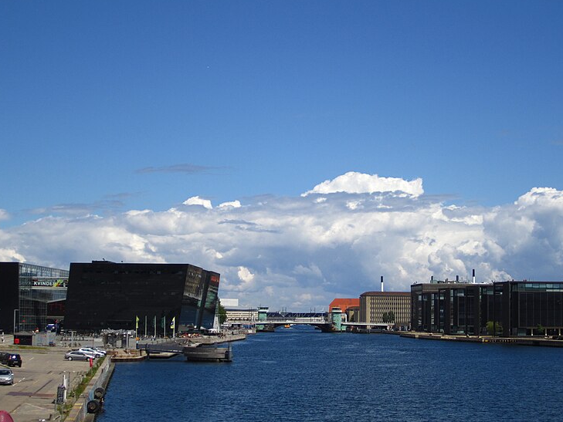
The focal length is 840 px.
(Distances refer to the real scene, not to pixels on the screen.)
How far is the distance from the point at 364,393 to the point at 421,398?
18.3 feet

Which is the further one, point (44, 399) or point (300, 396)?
point (300, 396)

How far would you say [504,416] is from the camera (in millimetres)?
61334

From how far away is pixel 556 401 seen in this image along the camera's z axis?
70751mm

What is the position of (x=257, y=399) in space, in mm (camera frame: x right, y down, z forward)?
(-2044, 16104, 71444)

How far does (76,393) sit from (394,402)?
26.3 meters

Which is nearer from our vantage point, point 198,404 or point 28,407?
point 28,407

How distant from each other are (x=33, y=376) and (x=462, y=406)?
35.8 meters

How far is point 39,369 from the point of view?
80.2 metres

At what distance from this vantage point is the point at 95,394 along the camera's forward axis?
5995 cm

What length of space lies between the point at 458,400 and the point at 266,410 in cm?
1822

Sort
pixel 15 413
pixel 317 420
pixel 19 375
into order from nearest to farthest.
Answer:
pixel 15 413 < pixel 317 420 < pixel 19 375

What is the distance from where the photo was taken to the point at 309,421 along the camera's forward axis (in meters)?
57.9

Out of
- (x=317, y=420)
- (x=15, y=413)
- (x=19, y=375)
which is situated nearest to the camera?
(x=15, y=413)

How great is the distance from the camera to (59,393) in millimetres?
51889

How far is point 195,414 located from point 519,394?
105 feet

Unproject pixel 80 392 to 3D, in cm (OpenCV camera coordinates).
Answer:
(-1420, 1283, 5927)

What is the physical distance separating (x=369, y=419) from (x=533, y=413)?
43.6 ft

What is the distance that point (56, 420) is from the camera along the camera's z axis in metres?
45.1

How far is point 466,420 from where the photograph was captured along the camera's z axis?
195 feet

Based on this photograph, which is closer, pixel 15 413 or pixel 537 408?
pixel 15 413

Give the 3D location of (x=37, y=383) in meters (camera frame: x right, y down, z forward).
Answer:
(-19.14, 13.51, 65.78)

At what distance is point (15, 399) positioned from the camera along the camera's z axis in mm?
54091
